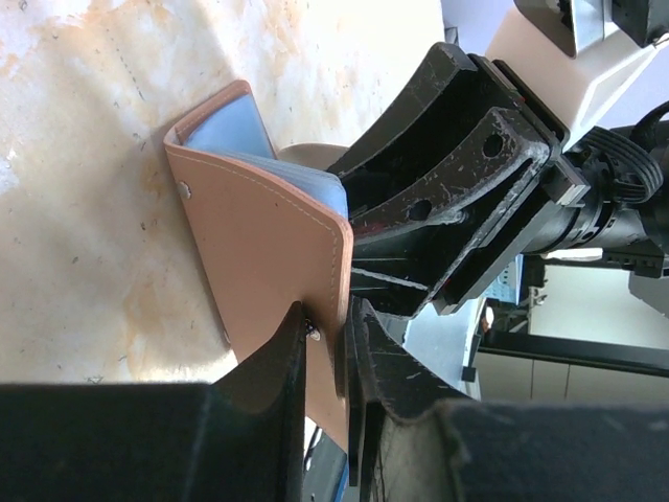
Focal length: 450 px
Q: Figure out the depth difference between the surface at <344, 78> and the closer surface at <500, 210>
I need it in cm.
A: 15.4
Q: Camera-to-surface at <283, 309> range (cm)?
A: 14.9
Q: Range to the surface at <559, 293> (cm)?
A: 527.1
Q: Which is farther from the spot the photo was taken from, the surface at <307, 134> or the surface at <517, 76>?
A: surface at <307, 134>
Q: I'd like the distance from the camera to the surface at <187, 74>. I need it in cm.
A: 17.7
